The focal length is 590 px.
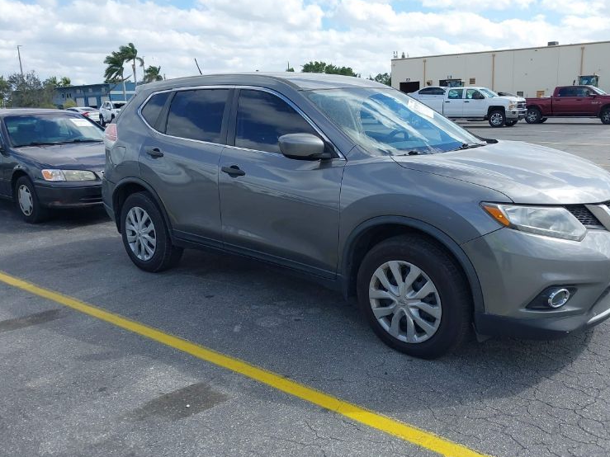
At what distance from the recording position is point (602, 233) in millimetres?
3309

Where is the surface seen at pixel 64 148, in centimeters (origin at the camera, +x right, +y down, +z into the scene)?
(-352, -118, 878)

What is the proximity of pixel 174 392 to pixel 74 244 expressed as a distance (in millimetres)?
4289

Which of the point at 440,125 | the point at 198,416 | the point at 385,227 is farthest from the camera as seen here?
the point at 440,125

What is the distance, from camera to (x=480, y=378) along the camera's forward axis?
346cm

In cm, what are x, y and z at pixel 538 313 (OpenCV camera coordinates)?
(128, 46, 321)

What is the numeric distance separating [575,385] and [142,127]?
13.9ft

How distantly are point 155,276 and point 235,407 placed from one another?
2.73 metres

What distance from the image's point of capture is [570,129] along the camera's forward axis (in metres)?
24.1

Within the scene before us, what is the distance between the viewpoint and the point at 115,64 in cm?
7617

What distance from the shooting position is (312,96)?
14.3 ft

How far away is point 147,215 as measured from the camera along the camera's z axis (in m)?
5.56

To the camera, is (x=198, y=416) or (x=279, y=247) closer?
(x=198, y=416)

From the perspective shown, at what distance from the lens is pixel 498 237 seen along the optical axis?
126 inches

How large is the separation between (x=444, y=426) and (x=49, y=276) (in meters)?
4.35

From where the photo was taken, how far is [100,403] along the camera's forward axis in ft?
11.0

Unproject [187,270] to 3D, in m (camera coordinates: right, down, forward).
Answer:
(-1.16, 0.41, 5.87)

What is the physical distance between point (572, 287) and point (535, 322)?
11.0 inches

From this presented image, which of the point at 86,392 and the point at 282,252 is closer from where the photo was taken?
the point at 86,392

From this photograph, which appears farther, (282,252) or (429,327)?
(282,252)

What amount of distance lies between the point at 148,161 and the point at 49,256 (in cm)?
214

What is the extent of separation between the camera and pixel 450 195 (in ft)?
11.1

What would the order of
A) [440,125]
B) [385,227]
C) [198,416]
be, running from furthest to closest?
[440,125]
[385,227]
[198,416]
